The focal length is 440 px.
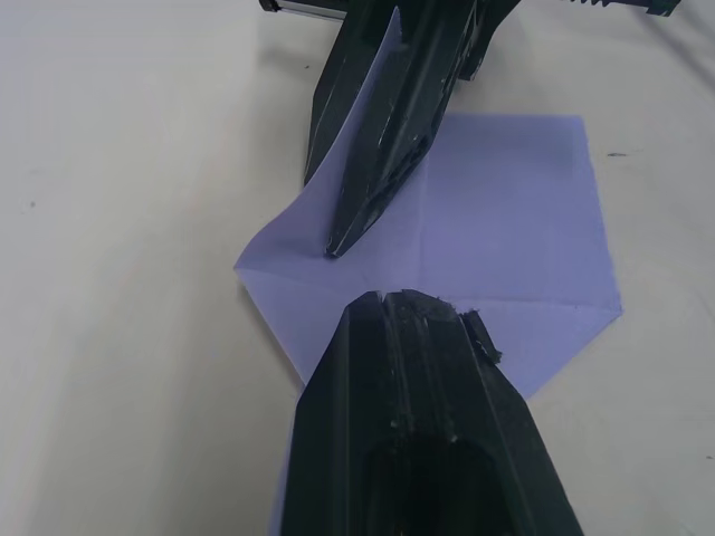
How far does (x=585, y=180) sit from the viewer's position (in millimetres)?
134

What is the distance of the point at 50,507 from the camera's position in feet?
0.317

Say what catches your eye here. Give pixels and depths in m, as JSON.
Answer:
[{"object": "sheet", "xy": [502, 223], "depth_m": 0.122}]

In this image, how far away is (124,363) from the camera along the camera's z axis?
113mm

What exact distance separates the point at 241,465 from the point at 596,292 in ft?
0.317

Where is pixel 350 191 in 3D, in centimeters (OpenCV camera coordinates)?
(-0.2, -1.9, 11.3)

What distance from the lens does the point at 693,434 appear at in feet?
0.320

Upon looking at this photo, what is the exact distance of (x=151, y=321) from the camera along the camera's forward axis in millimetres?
119

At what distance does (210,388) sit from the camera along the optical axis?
10.7cm

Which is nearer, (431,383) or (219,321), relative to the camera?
(431,383)

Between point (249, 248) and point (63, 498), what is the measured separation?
7.2cm

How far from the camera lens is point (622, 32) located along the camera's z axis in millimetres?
181

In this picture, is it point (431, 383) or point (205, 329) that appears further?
point (205, 329)

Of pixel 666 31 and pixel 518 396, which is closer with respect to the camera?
pixel 518 396

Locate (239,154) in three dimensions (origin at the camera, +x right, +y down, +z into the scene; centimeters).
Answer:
(-4.0, -3.8, 14.9)

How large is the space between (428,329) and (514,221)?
0.066 m

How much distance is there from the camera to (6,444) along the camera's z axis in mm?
104

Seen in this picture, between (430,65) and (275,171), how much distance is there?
5.9 centimetres
